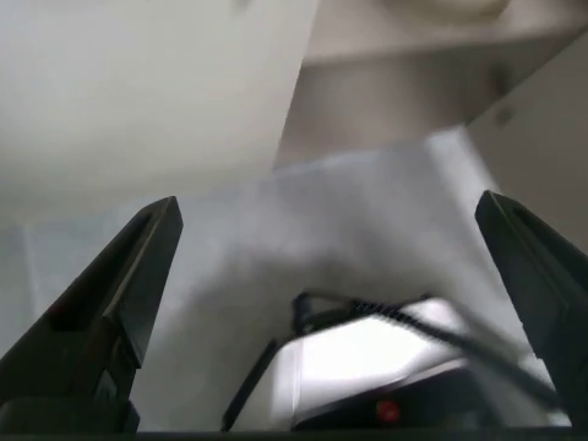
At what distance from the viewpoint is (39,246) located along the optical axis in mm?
677

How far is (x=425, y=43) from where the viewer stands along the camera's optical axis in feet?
1.300

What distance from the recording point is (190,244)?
28.70 inches

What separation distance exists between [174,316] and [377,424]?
1.269 feet

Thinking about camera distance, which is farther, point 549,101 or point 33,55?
point 549,101

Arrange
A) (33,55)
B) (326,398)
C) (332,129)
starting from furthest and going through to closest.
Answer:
(332,129) > (326,398) > (33,55)

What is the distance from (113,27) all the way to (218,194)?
0.500 metres

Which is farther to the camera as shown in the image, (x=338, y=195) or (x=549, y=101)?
(x=338, y=195)

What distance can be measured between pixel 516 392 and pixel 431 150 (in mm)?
504

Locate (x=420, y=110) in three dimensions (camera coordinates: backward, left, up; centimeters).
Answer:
(-69.0, -22.0, 19.1)

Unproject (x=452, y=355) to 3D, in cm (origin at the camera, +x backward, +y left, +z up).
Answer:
(-52.4, -21.2, -18.1)

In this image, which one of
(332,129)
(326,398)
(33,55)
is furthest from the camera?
(332,129)

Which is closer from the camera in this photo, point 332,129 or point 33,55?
point 33,55

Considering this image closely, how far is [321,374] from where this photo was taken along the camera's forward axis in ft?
1.622

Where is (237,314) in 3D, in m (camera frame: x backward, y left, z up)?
(-0.720, 0.102, -0.169)

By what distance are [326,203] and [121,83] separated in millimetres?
517

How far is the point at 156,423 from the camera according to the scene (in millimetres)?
661

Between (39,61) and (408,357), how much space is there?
1.618 ft

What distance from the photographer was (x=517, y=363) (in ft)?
1.753

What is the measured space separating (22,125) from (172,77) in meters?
0.133

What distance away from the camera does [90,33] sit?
26.2cm

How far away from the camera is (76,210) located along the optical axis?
57.5 centimetres

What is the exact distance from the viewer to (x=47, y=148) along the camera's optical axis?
384 mm
